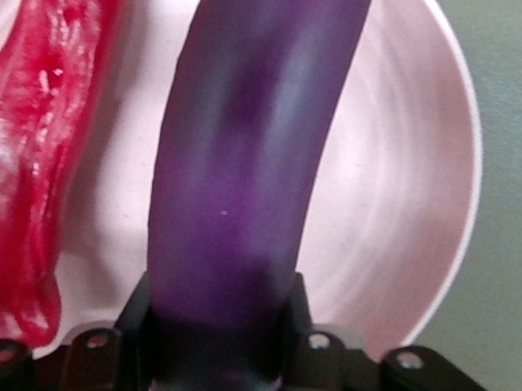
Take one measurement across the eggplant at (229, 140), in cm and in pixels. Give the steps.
Real span ≈ 3.7 cm
Edges: (161, 123), (318, 162)
Span in the image = √((318 − 161)² + (162 − 123)²) = 162 px
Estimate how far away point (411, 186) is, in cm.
19.0
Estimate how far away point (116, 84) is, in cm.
18.0
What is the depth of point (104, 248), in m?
0.192
